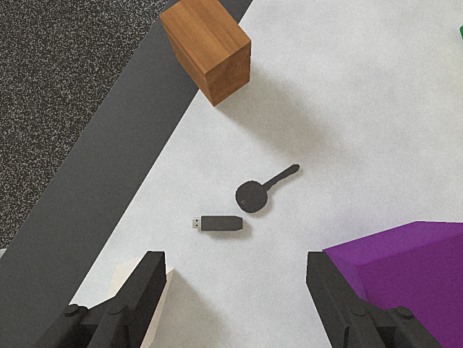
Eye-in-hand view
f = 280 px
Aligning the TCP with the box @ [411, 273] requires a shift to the right.
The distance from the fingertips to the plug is 2.9 inches.
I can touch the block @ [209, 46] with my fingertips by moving 0.7 inches left, 4.5 inches up and 2.8 inches forward.
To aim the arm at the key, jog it 0.7 inches right and 0.6 inches up.
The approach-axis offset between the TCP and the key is 3.3 inches.
